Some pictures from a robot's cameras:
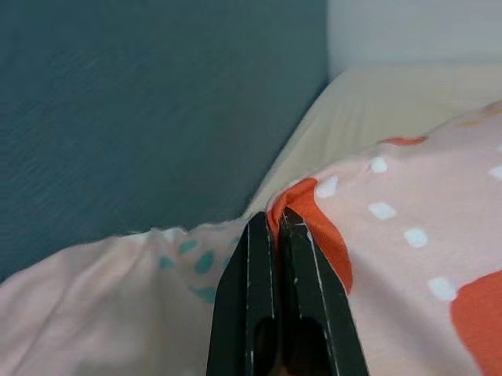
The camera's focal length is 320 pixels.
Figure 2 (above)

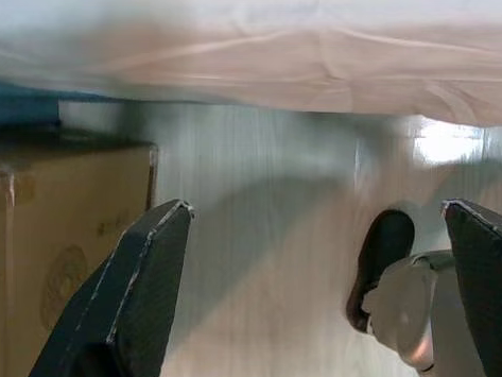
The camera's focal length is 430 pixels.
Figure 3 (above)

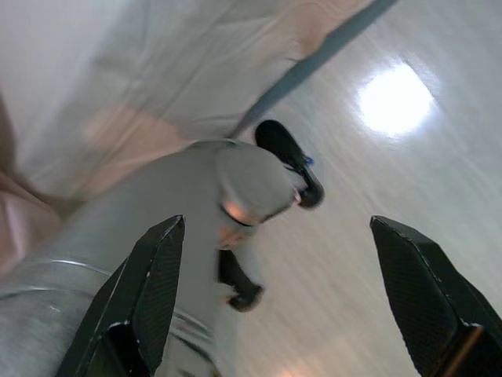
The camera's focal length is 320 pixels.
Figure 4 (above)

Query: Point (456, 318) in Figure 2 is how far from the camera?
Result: 9.6 cm.
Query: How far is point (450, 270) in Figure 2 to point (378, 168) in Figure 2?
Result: 4.6 cm.
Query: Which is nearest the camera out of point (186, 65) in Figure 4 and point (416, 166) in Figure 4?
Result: Point (186, 65) in Figure 4.
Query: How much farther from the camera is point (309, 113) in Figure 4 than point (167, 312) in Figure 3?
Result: 52.3 cm.
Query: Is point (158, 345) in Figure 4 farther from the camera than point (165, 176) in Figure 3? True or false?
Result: False.
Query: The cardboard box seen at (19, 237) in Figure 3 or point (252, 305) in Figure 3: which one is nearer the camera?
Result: The cardboard box seen at (19, 237) in Figure 3.
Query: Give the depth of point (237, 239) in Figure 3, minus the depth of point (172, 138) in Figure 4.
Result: 32.0 cm.
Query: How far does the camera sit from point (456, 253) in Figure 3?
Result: 10.5 cm.
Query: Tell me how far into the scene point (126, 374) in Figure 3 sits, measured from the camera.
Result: 7.5 cm.
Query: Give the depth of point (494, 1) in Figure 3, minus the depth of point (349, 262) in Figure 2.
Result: 8.7 cm.
